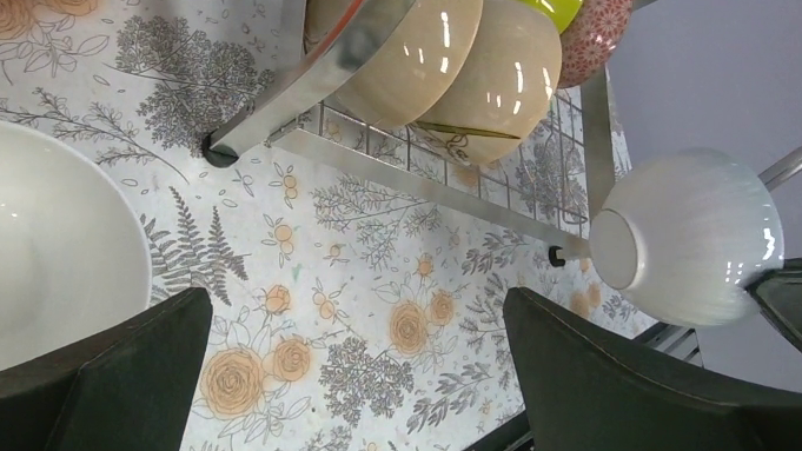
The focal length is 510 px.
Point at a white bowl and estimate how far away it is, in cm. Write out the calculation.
Position in the image: (685, 225)
Edge pixels: (648, 313), (734, 160)
Span in pixels = √((734 − 648)² + (313 − 160)²) = 176 px
Actual span ≈ 10.2 cm
Depth = focal length × actual span / span in pixels = 510 × 10.2 / 176 = 29.6 cm
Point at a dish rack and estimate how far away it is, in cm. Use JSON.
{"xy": [539, 204], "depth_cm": 54.4}
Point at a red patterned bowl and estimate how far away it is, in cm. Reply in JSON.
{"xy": [595, 31], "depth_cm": 42.0}
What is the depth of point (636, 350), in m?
0.095
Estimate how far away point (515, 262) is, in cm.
49.6
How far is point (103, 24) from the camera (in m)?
0.286
